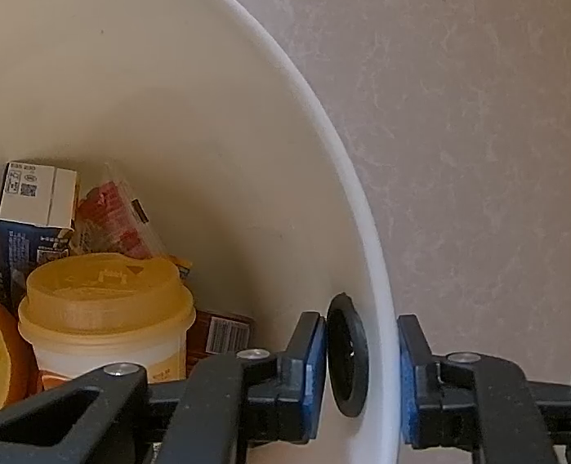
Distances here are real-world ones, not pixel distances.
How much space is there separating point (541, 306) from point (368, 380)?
1.046 ft

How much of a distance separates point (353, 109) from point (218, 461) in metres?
0.352

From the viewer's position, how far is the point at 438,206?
39.6 centimetres

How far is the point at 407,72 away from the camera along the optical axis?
41.0 centimetres

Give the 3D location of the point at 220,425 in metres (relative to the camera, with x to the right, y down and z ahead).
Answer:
(-0.009, 0.025, 0.078)

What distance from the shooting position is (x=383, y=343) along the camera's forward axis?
0.110m

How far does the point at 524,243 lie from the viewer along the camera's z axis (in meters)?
0.400

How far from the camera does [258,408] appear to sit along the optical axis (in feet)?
0.312

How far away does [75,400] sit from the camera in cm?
8.3

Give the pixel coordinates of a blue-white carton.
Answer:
(31,218)

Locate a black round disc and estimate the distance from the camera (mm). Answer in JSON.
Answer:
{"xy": [345, 355], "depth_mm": 125}

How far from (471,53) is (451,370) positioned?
37.4 cm

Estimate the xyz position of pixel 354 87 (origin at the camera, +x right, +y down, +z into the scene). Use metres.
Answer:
(0.046, -0.096, 0.403)

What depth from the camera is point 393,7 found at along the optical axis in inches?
16.45

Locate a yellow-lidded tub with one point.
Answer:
(104,315)

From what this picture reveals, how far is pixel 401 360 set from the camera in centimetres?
10.9
